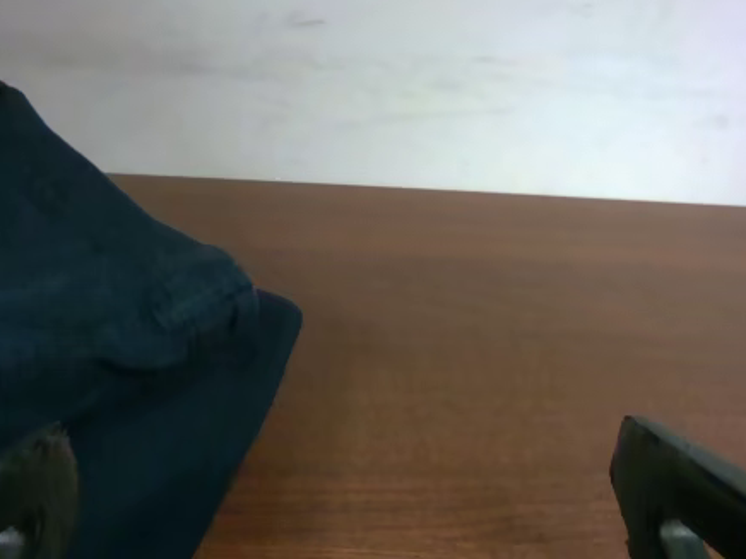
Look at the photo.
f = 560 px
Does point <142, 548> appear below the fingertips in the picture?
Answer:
Yes.
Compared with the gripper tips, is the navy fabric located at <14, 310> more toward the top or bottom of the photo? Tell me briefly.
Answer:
The navy fabric located at <14, 310> is closer to the top edge than the gripper tips.
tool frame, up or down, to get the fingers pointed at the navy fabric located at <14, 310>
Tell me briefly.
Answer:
Shift down.
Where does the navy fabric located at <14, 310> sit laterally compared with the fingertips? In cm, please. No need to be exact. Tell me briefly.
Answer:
Estimate: 11 centimeters to the left.
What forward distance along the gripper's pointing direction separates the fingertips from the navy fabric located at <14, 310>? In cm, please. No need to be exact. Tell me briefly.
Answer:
The navy fabric located at <14, 310> is 9 centimeters ahead.
